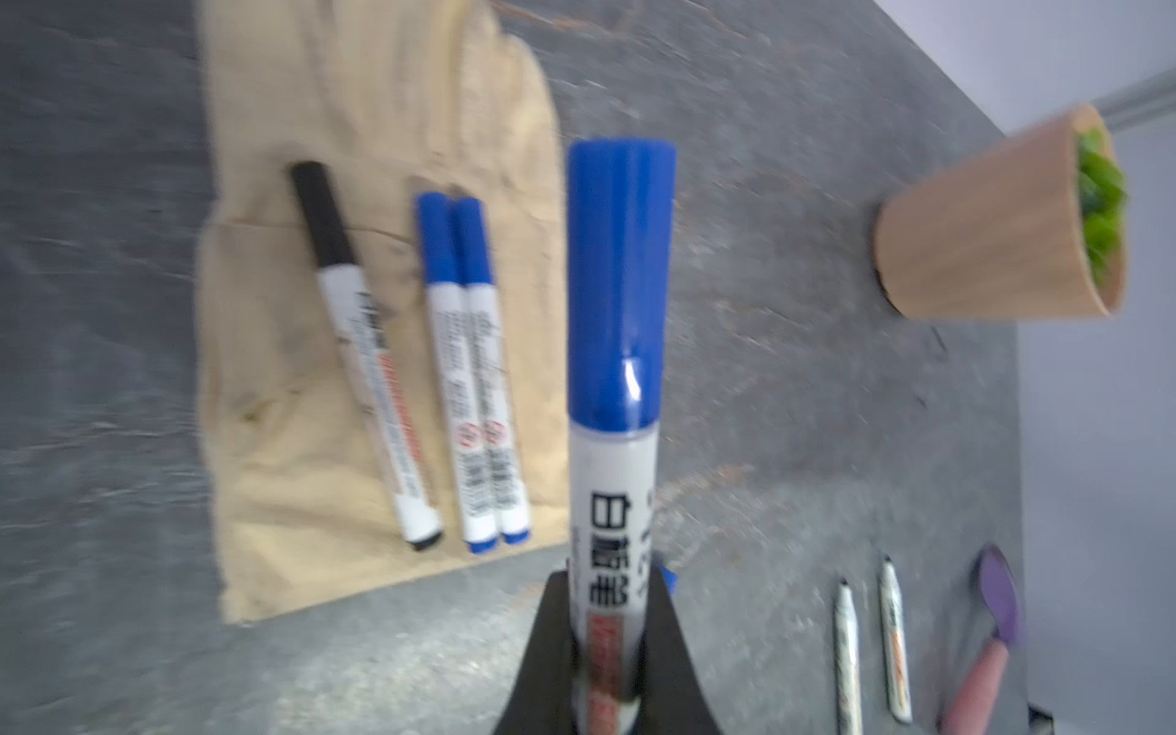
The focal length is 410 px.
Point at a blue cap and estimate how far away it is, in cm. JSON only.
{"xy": [618, 172], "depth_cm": 4.9}
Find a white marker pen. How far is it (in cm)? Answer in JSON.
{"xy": [345, 289], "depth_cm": 14.7}
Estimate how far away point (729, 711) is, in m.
0.254
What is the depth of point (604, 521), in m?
0.062
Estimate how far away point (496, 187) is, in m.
0.184
